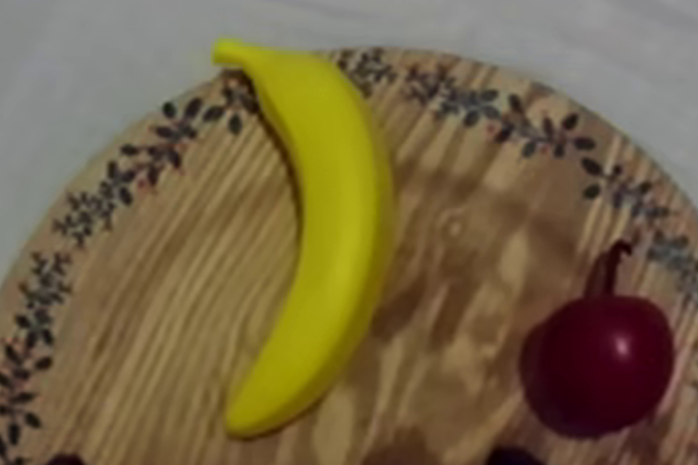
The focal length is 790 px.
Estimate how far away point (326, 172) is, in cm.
28.1
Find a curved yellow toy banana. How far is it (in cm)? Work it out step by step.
Pixel: (314, 108)
Edge pixels: (301, 52), (312, 402)
Size in pixels = sqrt((312 - 301)^2 + (402 - 52)^2) = 350 px
True size ≈ 13.7 cm
Depth = focal length * true size / size in pixels = 790 * 13.7 / 350 = 30.9 cm
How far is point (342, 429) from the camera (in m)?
0.303
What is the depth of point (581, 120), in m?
0.298
